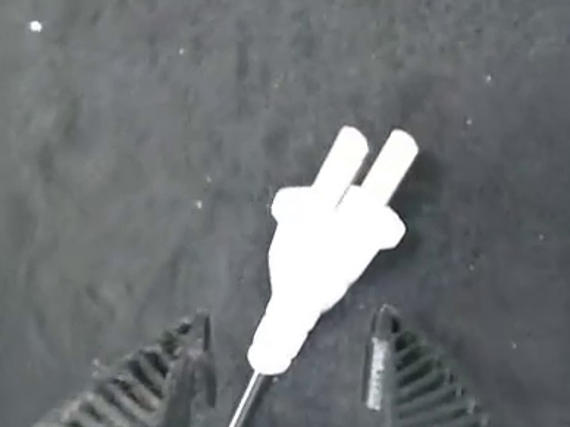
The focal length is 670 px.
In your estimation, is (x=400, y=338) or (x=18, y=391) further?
(x=18, y=391)

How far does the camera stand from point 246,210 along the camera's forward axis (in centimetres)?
13.0

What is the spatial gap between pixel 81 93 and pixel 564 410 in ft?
0.37

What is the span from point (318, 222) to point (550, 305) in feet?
0.15

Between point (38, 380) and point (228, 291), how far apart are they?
0.05 metres

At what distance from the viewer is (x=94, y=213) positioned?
5.23 inches

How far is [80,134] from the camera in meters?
0.13

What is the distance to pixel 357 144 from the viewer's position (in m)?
0.12

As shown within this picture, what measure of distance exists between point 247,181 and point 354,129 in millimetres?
22

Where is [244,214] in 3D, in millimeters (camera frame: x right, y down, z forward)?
(-8, 0, 130)

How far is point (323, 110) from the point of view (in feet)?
0.41

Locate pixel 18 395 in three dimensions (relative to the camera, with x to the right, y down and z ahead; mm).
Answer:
(-59, 40, 144)

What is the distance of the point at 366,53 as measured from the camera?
4.77 inches

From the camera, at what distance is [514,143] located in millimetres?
122

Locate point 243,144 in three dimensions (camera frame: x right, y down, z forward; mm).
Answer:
(-8, -13, 127)

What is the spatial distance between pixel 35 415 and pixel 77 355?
0.73 inches

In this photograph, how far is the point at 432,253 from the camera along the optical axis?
128 millimetres

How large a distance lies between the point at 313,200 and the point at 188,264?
0.096 feet

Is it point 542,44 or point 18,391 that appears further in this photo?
point 18,391

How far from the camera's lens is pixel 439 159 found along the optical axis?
0.12 m
